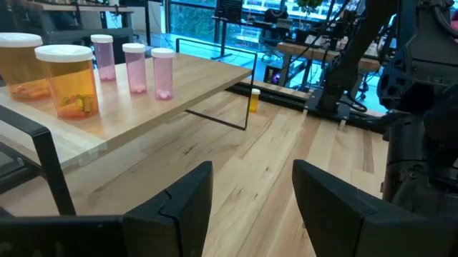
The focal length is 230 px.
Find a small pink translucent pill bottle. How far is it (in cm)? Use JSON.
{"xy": [162, 54], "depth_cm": 27.7}
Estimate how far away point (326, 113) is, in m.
0.656
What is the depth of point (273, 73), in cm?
262.3
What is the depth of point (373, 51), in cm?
186.6
